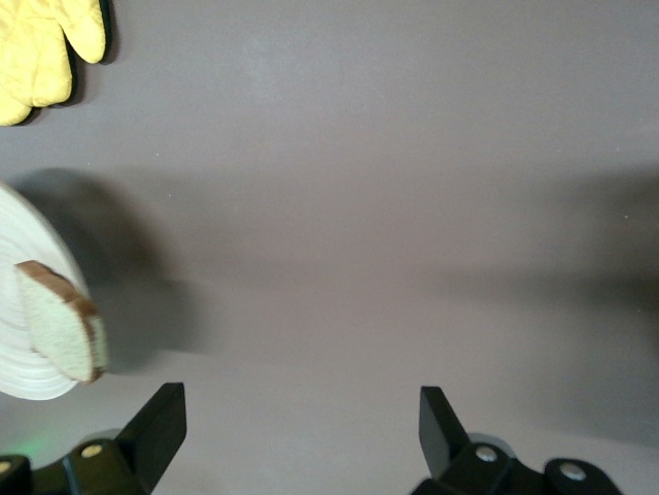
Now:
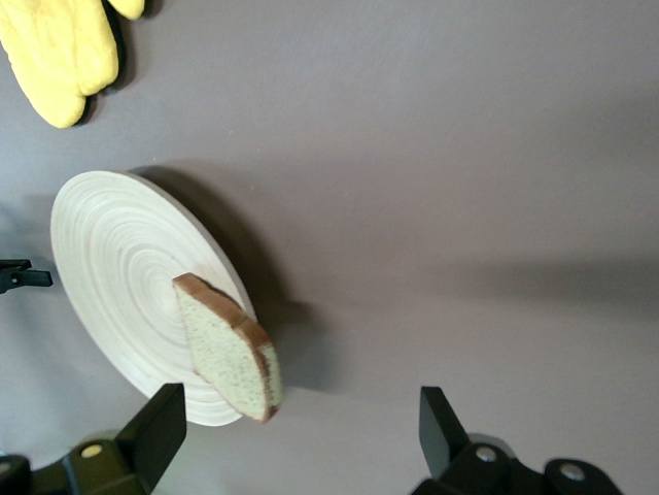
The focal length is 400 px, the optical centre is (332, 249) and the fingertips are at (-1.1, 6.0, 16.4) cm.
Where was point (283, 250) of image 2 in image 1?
[180, 241]
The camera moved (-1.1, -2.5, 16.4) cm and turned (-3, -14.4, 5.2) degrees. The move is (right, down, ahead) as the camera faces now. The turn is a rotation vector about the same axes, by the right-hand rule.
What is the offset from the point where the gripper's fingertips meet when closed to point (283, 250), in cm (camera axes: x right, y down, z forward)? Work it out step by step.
Same point in image 1: (180, 241)
Lens distortion: small
Without the rotation = (180, 241) rotated by (3, 14.4, -5.2) degrees = (286, 230)
Shift in y = 230 − 250 = -20 px
Pixels from centre = 230 − 249 = -19 px
Depth = (focal length × move down − pixels from centre × move ahead) / shift = (400 × (-2.5) − (-19) × 16.4) / (-20) = (-1000 − (-311.6)) / (-20) = -688.4 / (-20) = 34.4 cm
Right of the camera = (x − centre x) × depth / focal length = (283 − 332) × 34.4 / 400 = -4.2 cm
Down from the camera = (y − centre y) × depth / focal length = (250 − 249) × 34.4 / 400 = 0.1 cm
From the fingertips = (right, down, depth) − fingertips = (-4.2, 0.1, 34.4) − (-1.1, 6.0, 16.4) = (-3.1, -5.9, 18.0) cm
Would closing now pinch that exact spot? no
